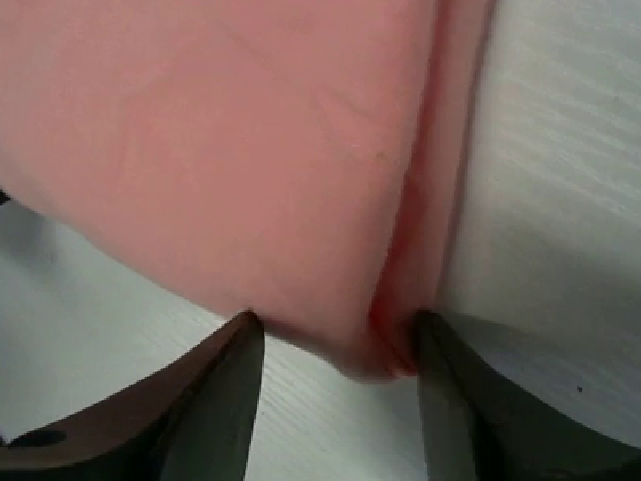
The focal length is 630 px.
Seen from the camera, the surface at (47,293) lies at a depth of 302 millimeters.
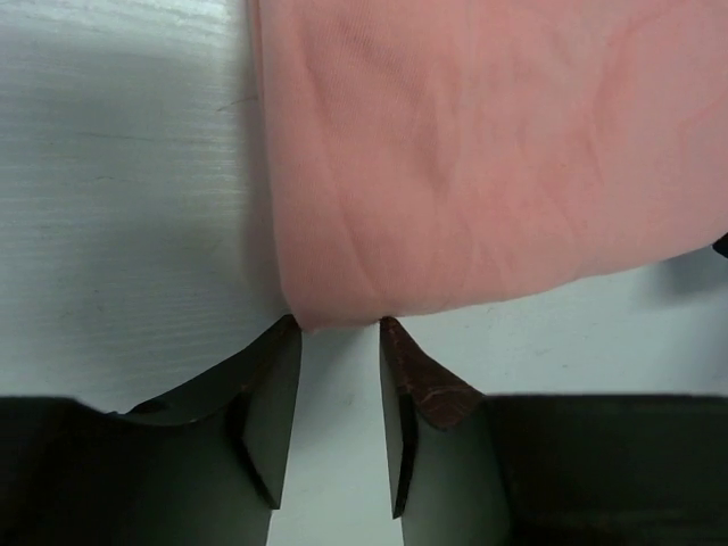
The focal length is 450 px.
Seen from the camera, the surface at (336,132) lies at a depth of 123 millimeters.
